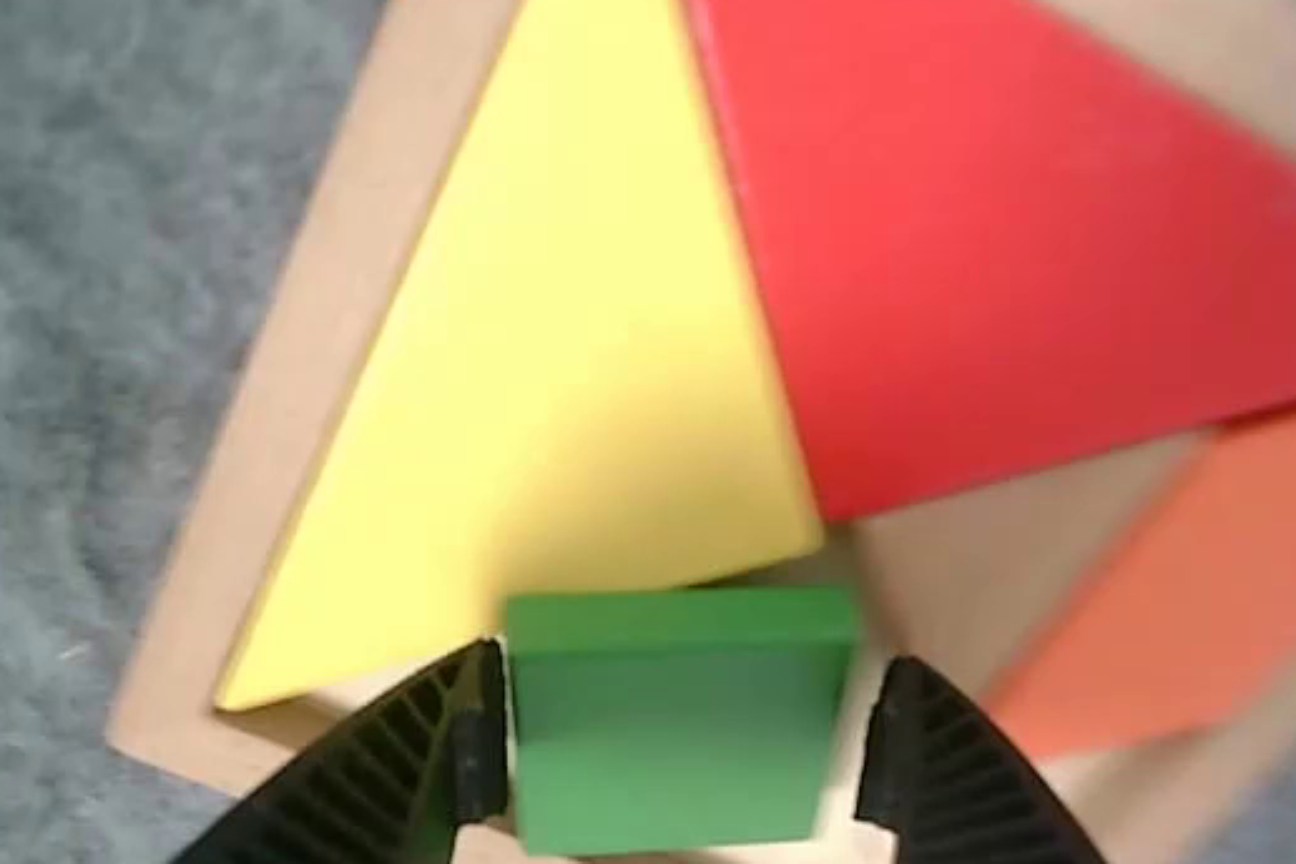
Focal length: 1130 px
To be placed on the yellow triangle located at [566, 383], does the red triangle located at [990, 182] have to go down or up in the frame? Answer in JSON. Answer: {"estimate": "down"}
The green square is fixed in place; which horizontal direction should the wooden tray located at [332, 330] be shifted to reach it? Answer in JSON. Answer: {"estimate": "right"}
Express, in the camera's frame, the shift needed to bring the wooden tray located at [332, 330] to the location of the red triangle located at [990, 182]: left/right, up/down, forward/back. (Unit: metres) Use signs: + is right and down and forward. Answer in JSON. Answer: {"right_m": 0.065, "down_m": -0.014, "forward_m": -0.005}
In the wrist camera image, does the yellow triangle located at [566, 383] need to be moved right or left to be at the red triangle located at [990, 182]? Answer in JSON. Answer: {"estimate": "right"}
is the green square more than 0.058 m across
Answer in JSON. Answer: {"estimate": false}
